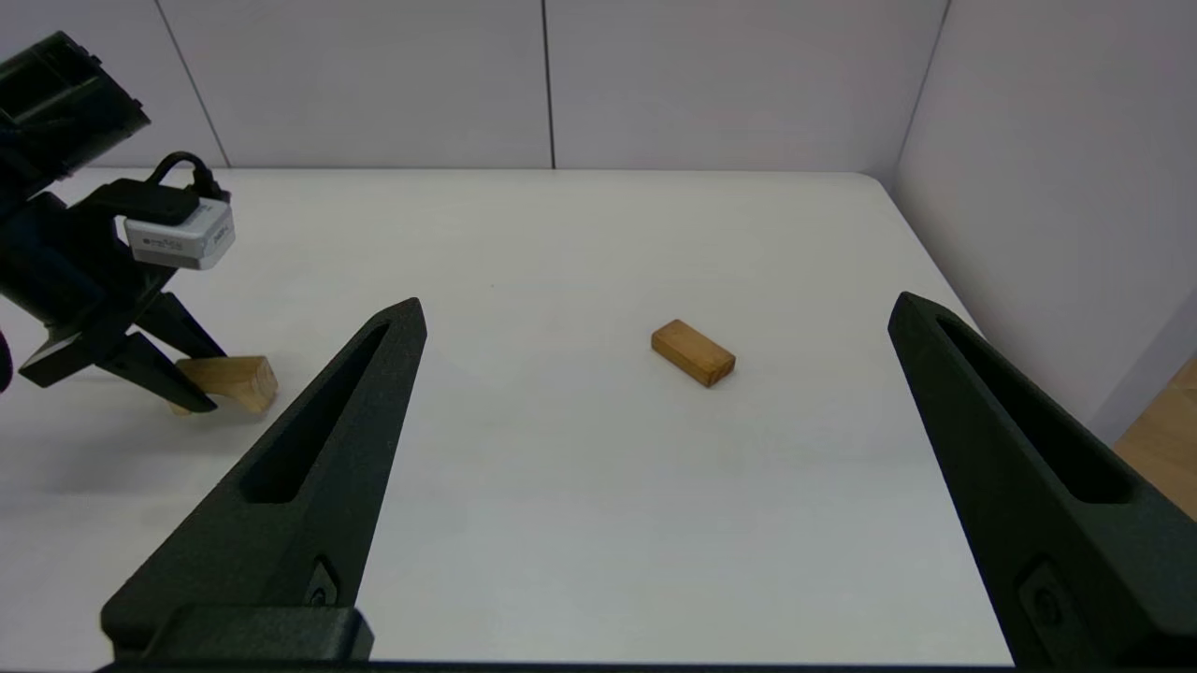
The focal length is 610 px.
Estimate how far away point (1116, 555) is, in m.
0.070
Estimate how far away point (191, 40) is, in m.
0.617
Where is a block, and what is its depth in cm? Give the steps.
Position in the image: (687, 349)
Edges: (660, 329), (726, 375)
Span in the image = sqrt((726 - 660)^2 + (375 - 329)^2) = 80 px
True span ≈ 6.1 cm
Depth = focal length * true span / span in the image = 610 * 6.1 / 80 = 46.5 cm
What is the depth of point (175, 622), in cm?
6.0
